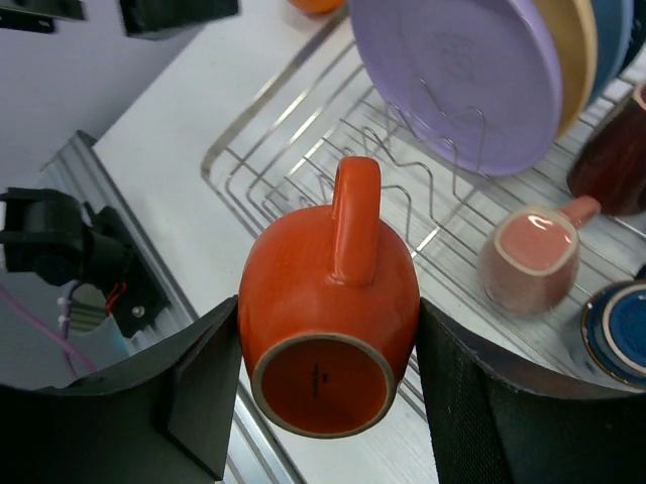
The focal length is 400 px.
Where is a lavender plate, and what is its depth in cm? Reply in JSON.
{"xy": [467, 68], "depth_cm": 30.0}
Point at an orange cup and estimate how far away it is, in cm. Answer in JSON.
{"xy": [328, 315], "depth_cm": 9.7}
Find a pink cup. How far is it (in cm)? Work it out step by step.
Pixel: (528, 266)
Edge pixels: (491, 233), (578, 263)
Apparent size = √((578 − 491)² + (263 − 233)²) = 92 px
Actual size ≈ 5.5 cm
Distance from the camera = focal length × actual size / apparent size = 400 × 5.5 / 92 = 23.9 cm
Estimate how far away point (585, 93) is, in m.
0.252
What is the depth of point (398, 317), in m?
0.109
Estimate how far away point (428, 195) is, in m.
0.395
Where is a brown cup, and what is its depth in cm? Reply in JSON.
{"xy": [609, 170], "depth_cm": 27.6}
